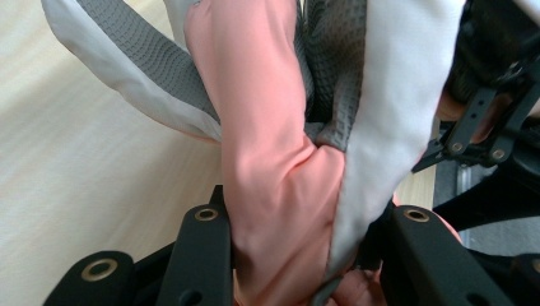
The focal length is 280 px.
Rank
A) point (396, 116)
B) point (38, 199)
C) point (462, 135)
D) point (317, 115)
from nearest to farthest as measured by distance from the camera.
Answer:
point (396, 116) < point (317, 115) < point (38, 199) < point (462, 135)

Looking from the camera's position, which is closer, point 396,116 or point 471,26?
point 396,116

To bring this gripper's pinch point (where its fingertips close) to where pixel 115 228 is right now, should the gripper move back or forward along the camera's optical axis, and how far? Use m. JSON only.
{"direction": "forward", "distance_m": 0.046}

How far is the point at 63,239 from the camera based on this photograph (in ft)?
0.485

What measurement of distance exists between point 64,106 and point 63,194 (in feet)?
0.186

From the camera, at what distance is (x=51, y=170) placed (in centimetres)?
15.7

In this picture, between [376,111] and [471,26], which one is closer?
[376,111]

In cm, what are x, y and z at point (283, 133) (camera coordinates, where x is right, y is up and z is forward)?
(0.3, 0.5, 6.9)

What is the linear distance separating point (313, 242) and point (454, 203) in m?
0.527

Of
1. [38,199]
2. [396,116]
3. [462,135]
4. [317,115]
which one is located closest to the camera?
[396,116]

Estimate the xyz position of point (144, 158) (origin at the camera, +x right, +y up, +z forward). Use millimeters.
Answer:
(-82, -4, 180)

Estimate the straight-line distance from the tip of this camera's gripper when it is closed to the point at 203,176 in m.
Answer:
0.096

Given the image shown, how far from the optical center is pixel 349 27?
0.218ft

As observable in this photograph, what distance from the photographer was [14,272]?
0.446 feet

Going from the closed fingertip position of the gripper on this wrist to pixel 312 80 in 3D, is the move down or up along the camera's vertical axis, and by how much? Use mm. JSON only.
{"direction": "up", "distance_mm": 30}

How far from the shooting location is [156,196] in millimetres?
174

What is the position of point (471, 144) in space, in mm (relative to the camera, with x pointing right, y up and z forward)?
(134, 6, 183)

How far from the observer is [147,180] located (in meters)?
0.176

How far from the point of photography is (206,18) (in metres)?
0.071

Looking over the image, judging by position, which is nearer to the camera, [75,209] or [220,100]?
[220,100]

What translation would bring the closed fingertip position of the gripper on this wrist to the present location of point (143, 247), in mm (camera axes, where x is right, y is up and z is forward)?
(-84, -48, 48)

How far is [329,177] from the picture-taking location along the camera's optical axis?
2.72 inches

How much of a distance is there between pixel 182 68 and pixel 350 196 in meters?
0.070

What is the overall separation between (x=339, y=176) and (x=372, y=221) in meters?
0.017

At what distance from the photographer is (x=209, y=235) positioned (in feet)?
0.219

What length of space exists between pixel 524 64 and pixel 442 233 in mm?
170

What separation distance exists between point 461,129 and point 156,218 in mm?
203
